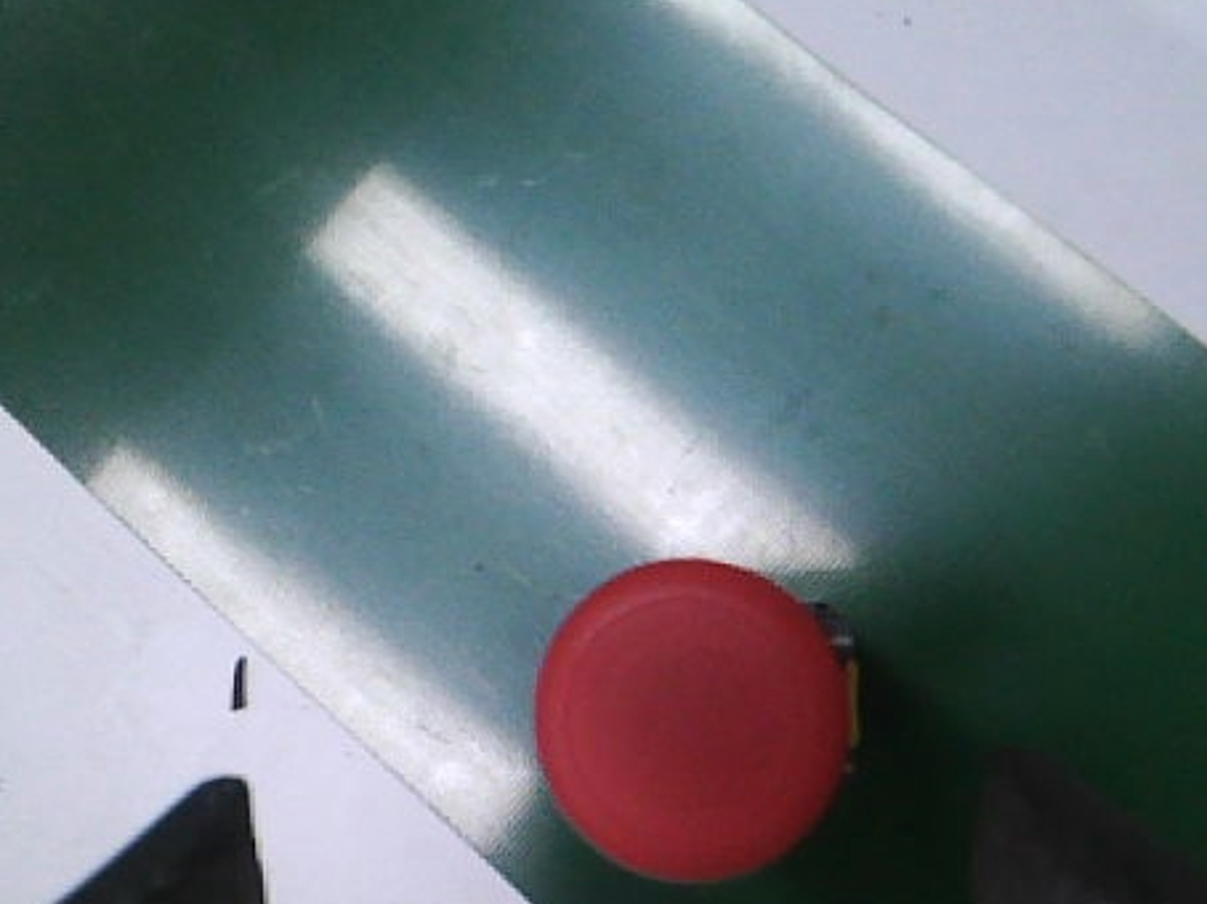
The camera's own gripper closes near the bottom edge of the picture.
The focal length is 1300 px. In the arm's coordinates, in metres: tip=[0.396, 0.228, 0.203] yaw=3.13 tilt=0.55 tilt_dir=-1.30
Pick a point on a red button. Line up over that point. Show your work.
Red button: at (689, 705)
Where the gripper would land: (660, 847)
Offset right in the picture ~ 0.004 m
Offset up in the picture ~ 0.014 m
Picture right, in the arm's axes = (cos(yaw), sin(yaw)) = (cos(3.13), sin(3.13)) = (-1.000, 0.012)
Picture up, in the arm's axes = (-sin(yaw), cos(yaw)) = (-0.012, -1.000)
Move = offset right * picture right + offset up * picture up = 0.004 * (-1.000, 0.012) + 0.014 * (-0.012, -1.000) = (-0.004, -0.014) m
Goal = tip + move = (0.396, 0.228) + (-0.004, -0.014) = (0.392, 0.214) m
Distance to move = sqrt((-0.004)**2 + (-0.014)**2) = 0.015 m
Lined up already (within 0.02 m)? 0.015 < 0.02, so yes
